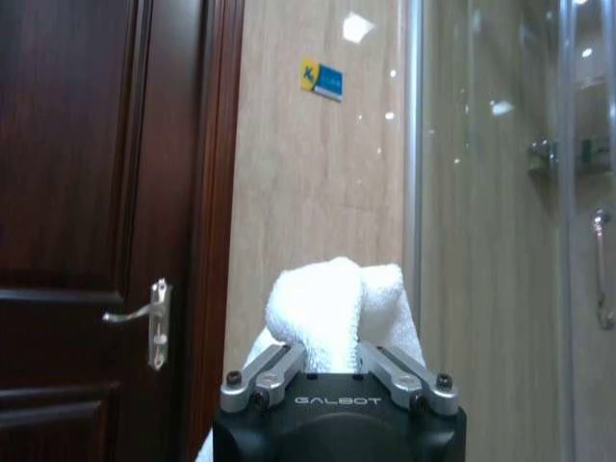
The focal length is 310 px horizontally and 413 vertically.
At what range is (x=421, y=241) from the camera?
2.944 feet

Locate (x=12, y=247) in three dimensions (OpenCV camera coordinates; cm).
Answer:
(-56.2, 1.8, 57.6)

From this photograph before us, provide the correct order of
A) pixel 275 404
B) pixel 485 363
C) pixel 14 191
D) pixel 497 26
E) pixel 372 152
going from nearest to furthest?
pixel 275 404 < pixel 14 191 < pixel 372 152 < pixel 485 363 < pixel 497 26

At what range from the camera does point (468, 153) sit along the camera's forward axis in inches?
41.10

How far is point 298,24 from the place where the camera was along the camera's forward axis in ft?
2.549

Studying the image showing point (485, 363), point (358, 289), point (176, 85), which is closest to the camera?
point (358, 289)

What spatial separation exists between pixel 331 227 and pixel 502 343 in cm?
73.7

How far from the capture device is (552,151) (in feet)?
3.995

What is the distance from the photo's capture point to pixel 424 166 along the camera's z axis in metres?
0.915

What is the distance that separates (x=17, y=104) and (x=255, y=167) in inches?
17.72

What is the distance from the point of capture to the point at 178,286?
694 mm

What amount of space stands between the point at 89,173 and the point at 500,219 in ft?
4.016

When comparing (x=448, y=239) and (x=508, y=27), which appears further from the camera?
(x=508, y=27)

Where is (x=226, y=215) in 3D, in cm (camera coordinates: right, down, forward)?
(-18.1, -3.0, 64.6)

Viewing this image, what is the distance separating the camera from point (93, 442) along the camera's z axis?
0.614m

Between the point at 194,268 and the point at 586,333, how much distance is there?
139.5 centimetres

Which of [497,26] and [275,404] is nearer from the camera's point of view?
[275,404]

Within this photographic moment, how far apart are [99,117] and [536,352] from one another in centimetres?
147.1

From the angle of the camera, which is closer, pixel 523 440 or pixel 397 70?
pixel 397 70

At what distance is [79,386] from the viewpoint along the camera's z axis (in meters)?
0.609

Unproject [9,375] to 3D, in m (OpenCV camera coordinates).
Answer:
(-0.554, 0.192, 0.565)

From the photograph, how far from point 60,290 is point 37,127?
240 millimetres

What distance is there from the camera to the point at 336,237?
78.7 centimetres
